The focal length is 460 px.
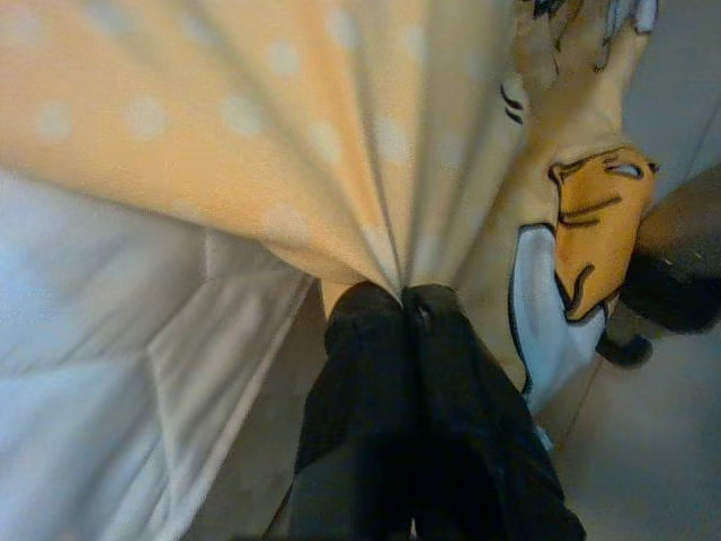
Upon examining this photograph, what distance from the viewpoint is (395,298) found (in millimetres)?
88

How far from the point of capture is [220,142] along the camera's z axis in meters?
0.09

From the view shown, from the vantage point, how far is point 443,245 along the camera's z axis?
98mm

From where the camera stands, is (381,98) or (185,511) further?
(185,511)

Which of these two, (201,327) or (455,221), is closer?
(455,221)

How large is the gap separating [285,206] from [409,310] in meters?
0.03

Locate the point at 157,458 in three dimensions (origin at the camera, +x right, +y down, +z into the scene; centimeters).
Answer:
(-9.7, 8.7, 21.6)

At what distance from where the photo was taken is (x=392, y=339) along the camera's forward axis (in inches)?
2.84

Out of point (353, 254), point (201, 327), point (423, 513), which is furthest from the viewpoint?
point (201, 327)

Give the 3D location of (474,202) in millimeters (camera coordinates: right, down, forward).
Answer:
(26, -16, 109)

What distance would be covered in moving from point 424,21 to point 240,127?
50mm

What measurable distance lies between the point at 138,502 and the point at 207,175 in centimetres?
19.4

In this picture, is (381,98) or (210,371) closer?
(381,98)

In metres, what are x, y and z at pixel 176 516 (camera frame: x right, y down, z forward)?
(-0.092, 0.120, 0.225)

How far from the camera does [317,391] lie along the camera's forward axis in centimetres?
7.1

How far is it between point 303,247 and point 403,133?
3.1 cm

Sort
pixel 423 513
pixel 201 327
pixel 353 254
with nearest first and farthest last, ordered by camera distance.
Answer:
pixel 423 513 → pixel 353 254 → pixel 201 327

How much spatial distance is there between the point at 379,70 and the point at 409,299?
0.05 m

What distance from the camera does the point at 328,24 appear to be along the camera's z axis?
10.2cm

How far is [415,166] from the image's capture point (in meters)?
0.09

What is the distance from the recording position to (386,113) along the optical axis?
9.6cm

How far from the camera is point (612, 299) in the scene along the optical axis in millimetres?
312

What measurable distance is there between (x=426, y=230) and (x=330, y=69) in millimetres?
40
